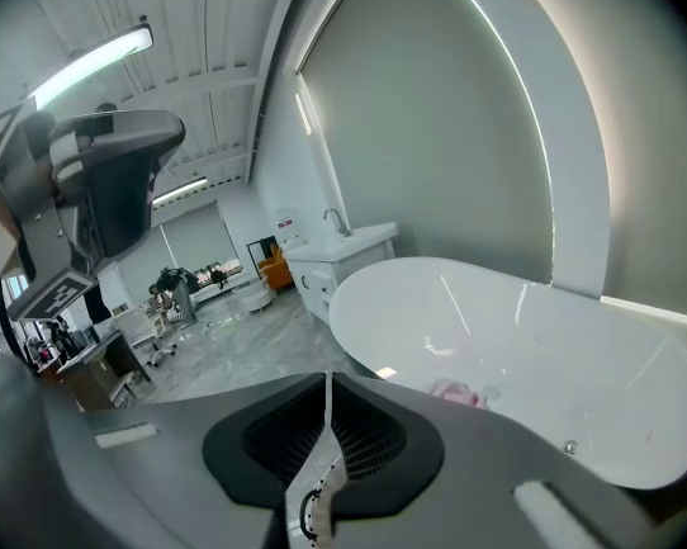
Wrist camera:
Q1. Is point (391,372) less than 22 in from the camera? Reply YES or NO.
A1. YES

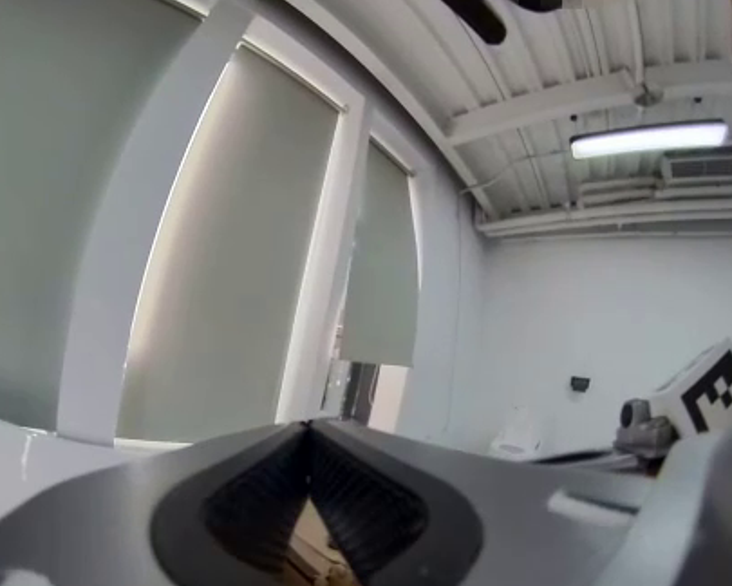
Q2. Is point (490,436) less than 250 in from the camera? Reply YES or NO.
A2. YES

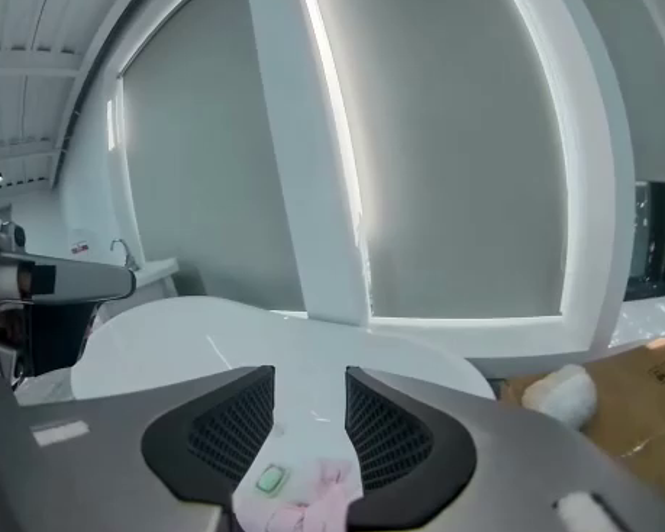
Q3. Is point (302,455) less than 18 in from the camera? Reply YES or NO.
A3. NO

